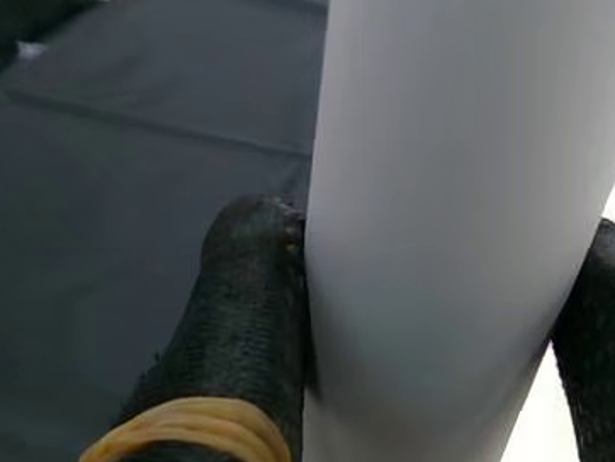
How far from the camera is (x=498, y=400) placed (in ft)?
0.269

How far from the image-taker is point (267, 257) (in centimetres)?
7.9

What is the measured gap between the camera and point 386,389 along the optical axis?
78 mm

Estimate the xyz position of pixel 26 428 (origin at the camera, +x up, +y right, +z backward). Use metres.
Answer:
(-0.062, -0.088, -0.224)

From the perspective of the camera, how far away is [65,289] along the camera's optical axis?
273 mm

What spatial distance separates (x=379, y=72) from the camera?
0.204ft

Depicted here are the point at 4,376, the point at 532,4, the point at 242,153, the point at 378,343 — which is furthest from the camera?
the point at 242,153

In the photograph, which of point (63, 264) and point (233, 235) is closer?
point (233, 235)

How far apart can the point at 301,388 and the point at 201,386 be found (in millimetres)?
12

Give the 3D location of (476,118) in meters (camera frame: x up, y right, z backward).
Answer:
(0.010, 0.015, -0.059)

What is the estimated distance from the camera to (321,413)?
3.50 inches

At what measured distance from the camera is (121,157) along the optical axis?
1.143 ft

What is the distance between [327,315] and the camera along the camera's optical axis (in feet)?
0.259

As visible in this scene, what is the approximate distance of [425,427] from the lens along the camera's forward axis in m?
0.081

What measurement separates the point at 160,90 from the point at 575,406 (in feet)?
1.188

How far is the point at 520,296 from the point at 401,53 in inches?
1.11

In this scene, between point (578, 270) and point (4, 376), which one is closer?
point (578, 270)

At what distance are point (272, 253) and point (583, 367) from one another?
0.037 metres

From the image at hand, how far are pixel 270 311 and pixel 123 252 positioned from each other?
0.770ft

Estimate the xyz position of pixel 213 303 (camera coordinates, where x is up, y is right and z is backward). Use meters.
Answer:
(-0.007, -0.010, -0.072)

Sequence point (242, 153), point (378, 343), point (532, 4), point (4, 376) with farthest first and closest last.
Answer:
point (242, 153), point (4, 376), point (378, 343), point (532, 4)

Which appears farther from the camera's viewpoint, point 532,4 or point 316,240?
point 316,240
